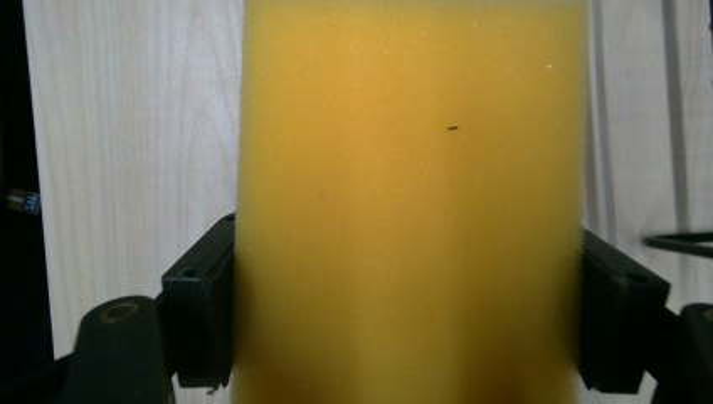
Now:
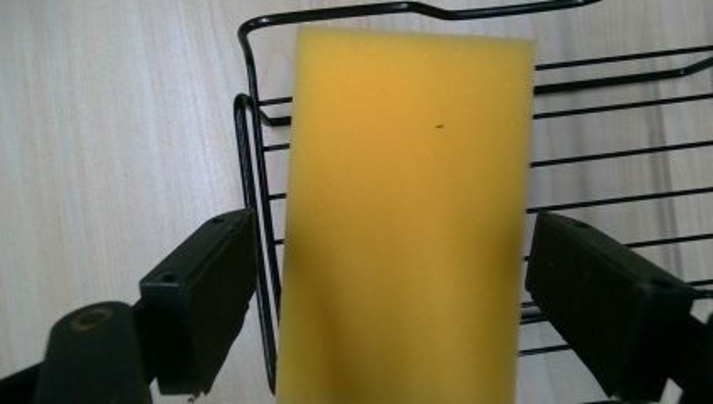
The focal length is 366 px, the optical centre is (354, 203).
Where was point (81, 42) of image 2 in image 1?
out of view
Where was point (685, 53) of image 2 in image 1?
out of view
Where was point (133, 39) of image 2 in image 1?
out of view
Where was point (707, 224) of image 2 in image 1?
out of view
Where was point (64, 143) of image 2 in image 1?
out of view
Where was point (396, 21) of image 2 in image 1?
out of view
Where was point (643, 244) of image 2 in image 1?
out of view
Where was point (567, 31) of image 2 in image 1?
out of view
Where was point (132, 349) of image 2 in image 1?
on the gripper
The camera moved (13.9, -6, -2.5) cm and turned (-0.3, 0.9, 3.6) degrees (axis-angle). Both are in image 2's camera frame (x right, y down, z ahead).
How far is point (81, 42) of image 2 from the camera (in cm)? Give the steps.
In image 1: out of view, so can't triangulate
Estimated depth ≈ 17.0 cm
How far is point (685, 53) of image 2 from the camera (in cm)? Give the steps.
In image 1: out of view, so can't triangulate
Estimated depth ≈ 17.1 cm
